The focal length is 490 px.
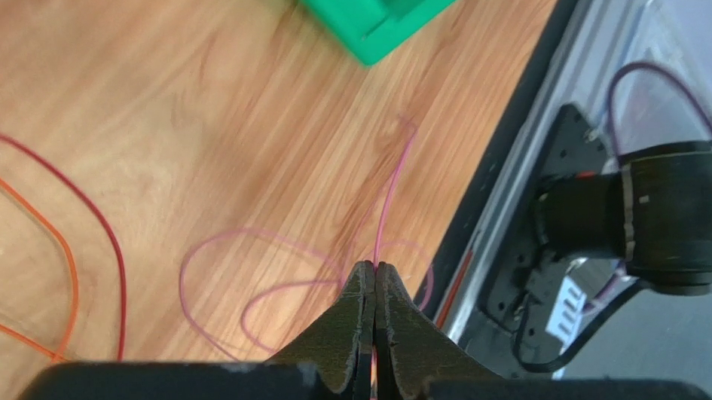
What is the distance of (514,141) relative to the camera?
382 mm

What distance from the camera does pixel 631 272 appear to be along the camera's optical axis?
0.983ft

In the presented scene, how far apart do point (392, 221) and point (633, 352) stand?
305 mm

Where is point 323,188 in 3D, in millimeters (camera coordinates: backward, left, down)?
(-283, 18, -6)

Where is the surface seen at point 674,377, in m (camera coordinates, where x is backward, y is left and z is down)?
(-0.488, -0.334, 0.186)

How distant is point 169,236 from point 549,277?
0.279m

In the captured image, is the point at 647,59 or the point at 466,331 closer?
the point at 466,331

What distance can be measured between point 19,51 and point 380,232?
19.8 centimetres

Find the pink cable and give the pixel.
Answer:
[392, 187]

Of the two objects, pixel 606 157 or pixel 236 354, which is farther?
pixel 606 157

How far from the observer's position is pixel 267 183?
0.265 metres

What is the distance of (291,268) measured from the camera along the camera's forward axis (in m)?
0.269

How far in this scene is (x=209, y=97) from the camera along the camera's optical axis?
9.89 inches

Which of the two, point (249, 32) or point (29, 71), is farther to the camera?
point (249, 32)

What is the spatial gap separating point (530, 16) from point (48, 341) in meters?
0.394

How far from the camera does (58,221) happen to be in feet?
0.696

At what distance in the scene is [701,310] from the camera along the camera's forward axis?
530 mm

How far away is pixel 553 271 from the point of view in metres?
0.376
